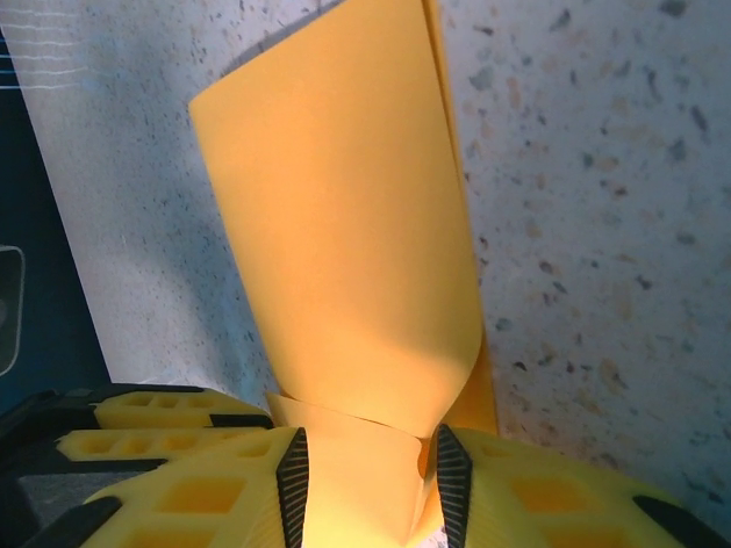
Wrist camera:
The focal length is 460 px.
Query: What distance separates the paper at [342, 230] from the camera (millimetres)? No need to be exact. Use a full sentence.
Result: In this image, the depth of the paper at [342, 230] is roughly 112 mm.
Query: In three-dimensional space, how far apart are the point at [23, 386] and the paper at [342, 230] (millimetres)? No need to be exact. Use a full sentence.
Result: A straight line from the point at [23, 386] to the paper at [342, 230] would be 673 mm long.
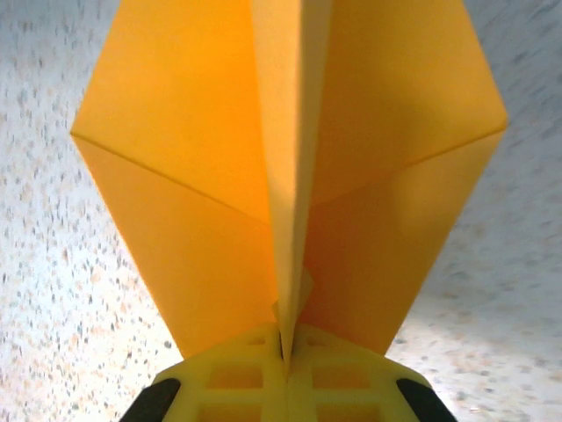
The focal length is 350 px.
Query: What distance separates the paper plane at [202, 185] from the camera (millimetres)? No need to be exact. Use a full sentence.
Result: In this image, the depth of the paper plane at [202, 185] is roughly 74 mm.
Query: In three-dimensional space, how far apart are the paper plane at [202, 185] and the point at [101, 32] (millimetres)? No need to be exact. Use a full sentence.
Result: A straight line from the paper plane at [202, 185] to the point at [101, 32] would be 121 mm long.
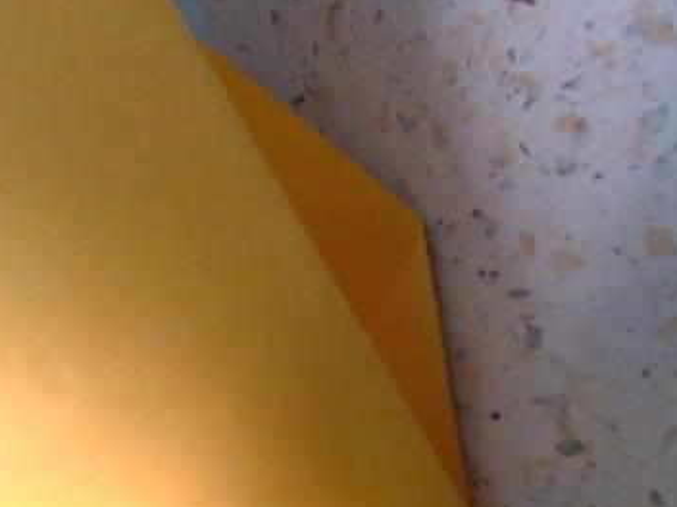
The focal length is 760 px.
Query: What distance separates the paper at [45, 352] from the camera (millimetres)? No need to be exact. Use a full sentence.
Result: In this image, the depth of the paper at [45, 352] is roughly 87 mm.
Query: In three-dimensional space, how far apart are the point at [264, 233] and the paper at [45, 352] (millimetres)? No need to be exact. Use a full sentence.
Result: A straight line from the point at [264, 233] to the paper at [45, 352] would be 29 mm long.
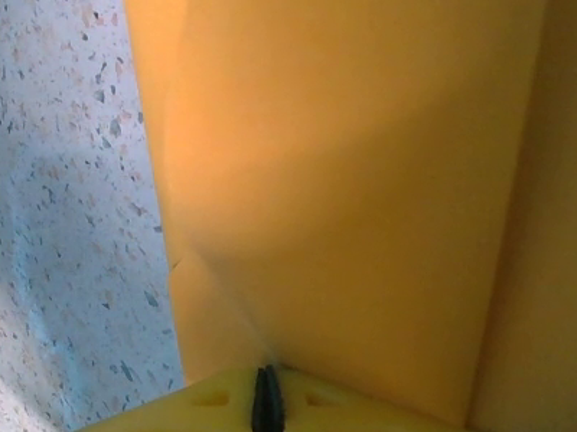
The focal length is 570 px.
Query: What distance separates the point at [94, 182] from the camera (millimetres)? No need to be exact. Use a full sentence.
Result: In this image, the depth of the point at [94, 182] is roughly 117 mm.
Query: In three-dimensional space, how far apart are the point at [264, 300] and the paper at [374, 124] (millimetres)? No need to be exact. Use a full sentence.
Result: A straight line from the point at [264, 300] to the paper at [374, 124] would be 34 mm long.
